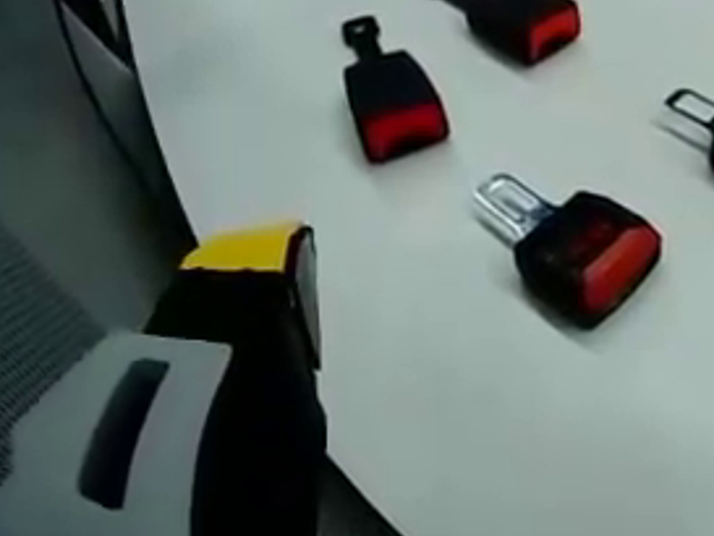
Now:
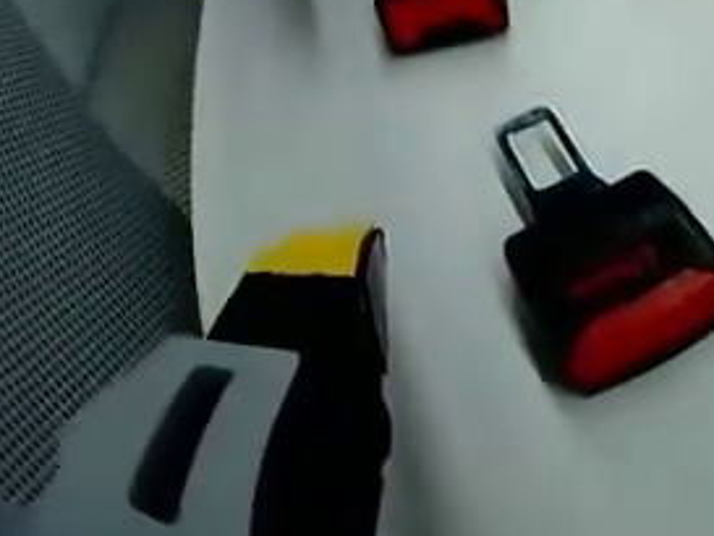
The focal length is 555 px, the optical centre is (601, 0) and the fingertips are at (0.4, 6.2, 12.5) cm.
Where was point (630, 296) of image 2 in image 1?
[597, 248]
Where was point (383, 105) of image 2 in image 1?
[379, 196]
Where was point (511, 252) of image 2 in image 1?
[518, 252]
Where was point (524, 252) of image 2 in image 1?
[524, 250]
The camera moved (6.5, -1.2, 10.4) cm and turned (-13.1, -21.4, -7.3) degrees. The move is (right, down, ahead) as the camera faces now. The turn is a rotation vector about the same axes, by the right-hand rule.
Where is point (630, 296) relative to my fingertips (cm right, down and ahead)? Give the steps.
Match in image 1: (597, 248)
Lens distortion: significant, but it mostly cancels in the depth
Corrected for the turn = (597, 248) rotated by (13.1, 21.4, 7.3) degrees = (782, 127)
Parallax in y = 127 - 296 = -169 px
Pixels from centre = 127 - 0 = 127 px
Depth = (focal length × move down - pixels from centre × move ahead) / parallax = (555 × (-1.2) - 127 × 10.4) / (-169) = (-666 - 1320.8) / (-169) = -1986.8 / (-169) = 11.8 cm
Right of the camera ≈ 0.7 cm
Down from the camera ≈ 7.0 cm
Offset = (right, down, depth) - fingertips = (0.7, 7.0, 11.8) - (0.4, 6.2, 12.5) = (0.3, 0.8, -0.7) cm
Between the fingers? yes
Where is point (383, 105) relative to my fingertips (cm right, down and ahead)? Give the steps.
Match in image 1: (379, 196)
Lens distortion: too large to triangulate
Estimated depth ≈ 21.2 cm
Right of the camera ≈ -8.9 cm
Down from the camera ≈ 4.3 cm
Offset = (right, down, depth) - fingertips = (-8.9, 4.3, 21.2) - (0.4, 6.2, 12.5) = (-9.3, -1.9, 8.7) cm
Between the fingers? no
